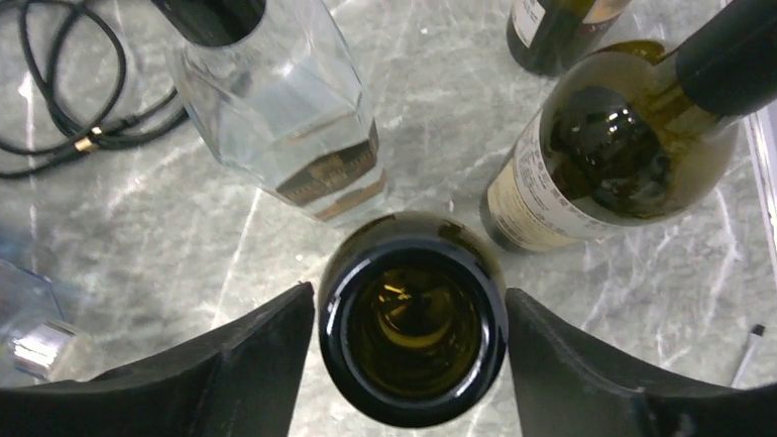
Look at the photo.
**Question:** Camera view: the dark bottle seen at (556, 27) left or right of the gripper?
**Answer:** It's right for the dark bottle seen at (556, 27).

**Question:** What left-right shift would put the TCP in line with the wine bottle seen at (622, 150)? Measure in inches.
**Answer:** Should be 3 inches right.

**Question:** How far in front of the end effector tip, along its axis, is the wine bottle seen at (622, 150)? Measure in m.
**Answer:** I'd say 0.04 metres.

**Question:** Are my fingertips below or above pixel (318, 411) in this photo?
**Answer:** The fingertips appear above pixel (318, 411) in the photo.

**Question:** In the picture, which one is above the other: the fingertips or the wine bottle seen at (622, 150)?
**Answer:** In the picture, the wine bottle seen at (622, 150) is above the fingertips.

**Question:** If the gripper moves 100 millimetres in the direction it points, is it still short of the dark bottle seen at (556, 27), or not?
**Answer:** Yep

